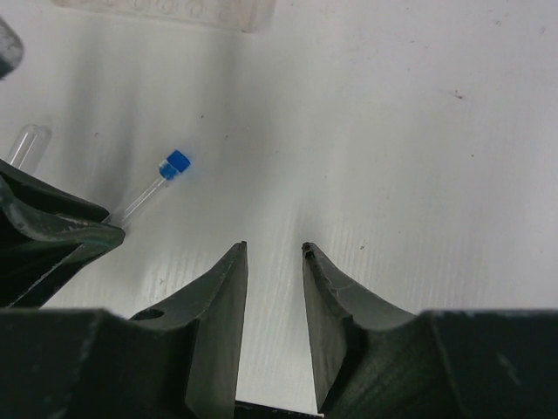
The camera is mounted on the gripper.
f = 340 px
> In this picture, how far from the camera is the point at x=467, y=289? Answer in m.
0.204 metres.
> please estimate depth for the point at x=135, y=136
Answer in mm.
218 millimetres.
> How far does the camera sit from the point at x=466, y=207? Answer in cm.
20.5 centimetres.
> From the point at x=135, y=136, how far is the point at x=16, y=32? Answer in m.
0.109 metres.
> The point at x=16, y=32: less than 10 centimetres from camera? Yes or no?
No.
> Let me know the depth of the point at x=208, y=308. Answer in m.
0.078 metres.
